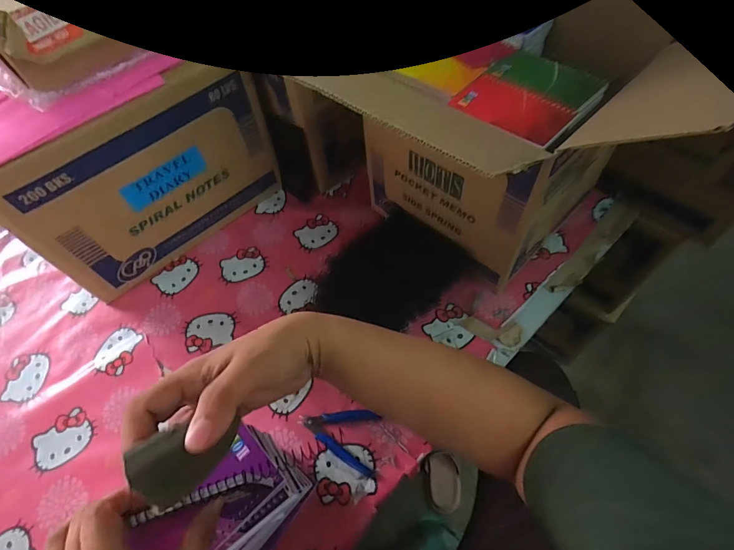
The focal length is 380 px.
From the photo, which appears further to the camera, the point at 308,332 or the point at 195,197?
the point at 195,197

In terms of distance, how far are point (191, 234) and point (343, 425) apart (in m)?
0.46

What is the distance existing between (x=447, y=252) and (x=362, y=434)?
31.8 centimetres

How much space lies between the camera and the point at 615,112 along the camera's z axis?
0.41 meters

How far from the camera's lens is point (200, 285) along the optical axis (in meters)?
0.70

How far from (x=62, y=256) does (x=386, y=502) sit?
1.04 meters

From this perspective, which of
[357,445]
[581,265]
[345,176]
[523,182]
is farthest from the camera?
[345,176]

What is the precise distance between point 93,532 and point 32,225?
46.5 cm

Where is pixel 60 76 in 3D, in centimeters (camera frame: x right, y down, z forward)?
(-37.6, -24.4, 46.9)

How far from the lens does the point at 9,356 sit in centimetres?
64.3

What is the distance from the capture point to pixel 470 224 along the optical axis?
570 millimetres

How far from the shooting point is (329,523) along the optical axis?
1.592ft

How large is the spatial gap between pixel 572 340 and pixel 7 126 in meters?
1.21

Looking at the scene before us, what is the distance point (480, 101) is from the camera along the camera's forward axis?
466 mm

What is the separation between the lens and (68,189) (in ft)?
1.71

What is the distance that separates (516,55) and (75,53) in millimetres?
558

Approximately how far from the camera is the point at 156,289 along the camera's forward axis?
2.290ft

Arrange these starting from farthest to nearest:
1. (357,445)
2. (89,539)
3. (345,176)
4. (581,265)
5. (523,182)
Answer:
(345,176) → (581,265) → (357,445) → (523,182) → (89,539)

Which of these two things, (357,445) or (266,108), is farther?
(266,108)

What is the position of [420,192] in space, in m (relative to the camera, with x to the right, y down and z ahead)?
(0.086, -0.132, 0.612)

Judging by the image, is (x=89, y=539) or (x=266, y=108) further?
(x=266, y=108)

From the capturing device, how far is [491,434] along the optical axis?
0.30m

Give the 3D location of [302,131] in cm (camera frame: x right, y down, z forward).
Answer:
(-11.5, -25.5, 67.9)
